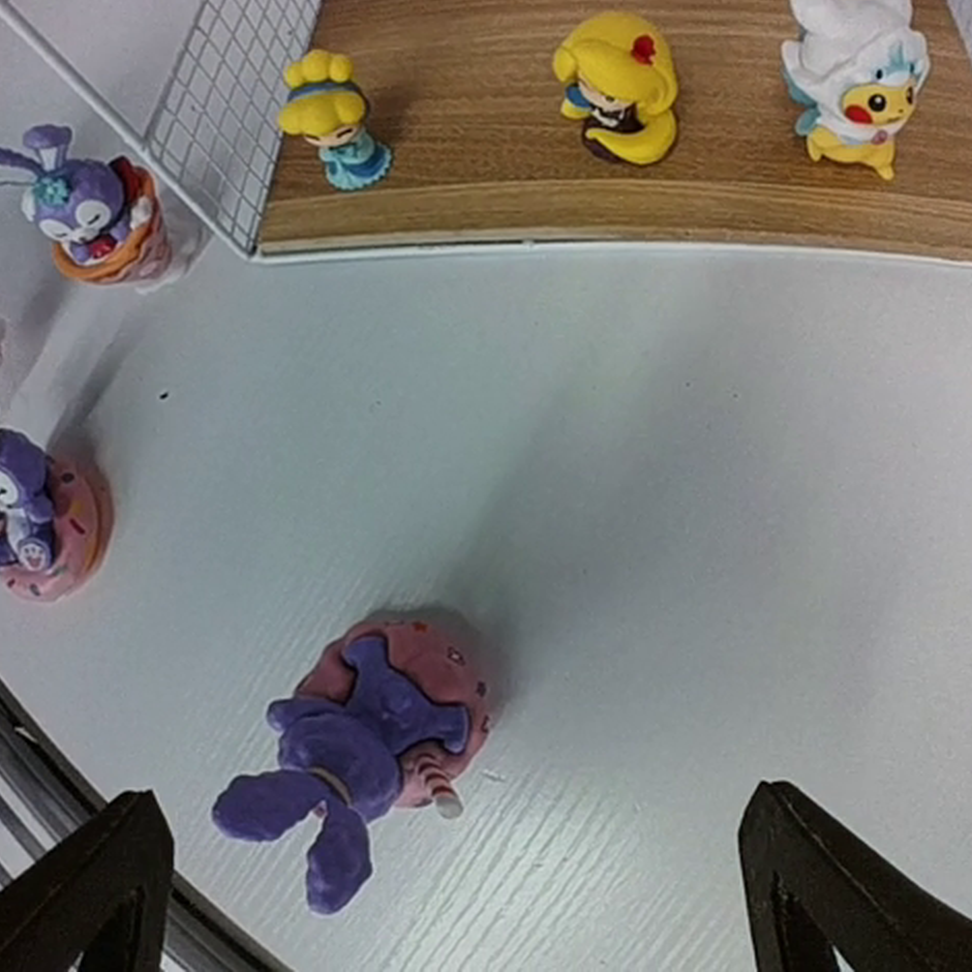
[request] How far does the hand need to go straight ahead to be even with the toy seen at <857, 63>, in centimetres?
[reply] approx. 13.0 cm
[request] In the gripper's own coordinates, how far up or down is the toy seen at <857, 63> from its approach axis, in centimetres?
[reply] up by 12.4 cm
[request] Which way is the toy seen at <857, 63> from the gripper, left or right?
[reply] right
